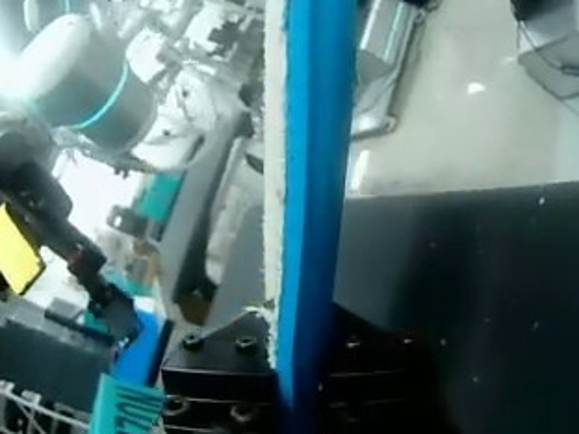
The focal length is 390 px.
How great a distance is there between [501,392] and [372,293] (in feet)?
0.476

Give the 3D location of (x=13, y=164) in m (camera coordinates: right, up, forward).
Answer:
(-0.192, 0.030, 0.222)

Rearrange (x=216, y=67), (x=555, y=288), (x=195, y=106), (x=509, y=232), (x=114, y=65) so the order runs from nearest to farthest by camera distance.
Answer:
(x=555, y=288)
(x=509, y=232)
(x=114, y=65)
(x=216, y=67)
(x=195, y=106)

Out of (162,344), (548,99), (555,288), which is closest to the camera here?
(555,288)

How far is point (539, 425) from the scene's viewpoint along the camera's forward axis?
0.457 feet

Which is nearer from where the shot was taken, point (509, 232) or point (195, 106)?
point (509, 232)

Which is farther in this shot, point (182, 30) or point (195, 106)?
point (195, 106)

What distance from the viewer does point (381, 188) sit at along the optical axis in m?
1.693

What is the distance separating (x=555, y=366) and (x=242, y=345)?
154 millimetres

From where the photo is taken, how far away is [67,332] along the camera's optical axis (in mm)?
1622

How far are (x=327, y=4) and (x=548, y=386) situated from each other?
0.187 metres

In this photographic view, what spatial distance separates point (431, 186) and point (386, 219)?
1.154 metres

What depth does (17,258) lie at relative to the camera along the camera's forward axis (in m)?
0.149

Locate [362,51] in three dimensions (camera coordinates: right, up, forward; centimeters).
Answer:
(35.4, 78.9, 174.0)

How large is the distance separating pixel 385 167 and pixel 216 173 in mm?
796

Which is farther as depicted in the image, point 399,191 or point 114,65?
point 399,191

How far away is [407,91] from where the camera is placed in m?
1.754

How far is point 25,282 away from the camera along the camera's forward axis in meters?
0.148

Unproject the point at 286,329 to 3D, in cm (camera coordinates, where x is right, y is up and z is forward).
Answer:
(-0.1, -2.3, 7.8)

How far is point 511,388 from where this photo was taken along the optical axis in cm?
16.3

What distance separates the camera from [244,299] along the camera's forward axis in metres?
0.566

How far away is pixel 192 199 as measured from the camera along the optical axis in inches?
64.15

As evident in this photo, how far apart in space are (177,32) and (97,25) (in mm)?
1466
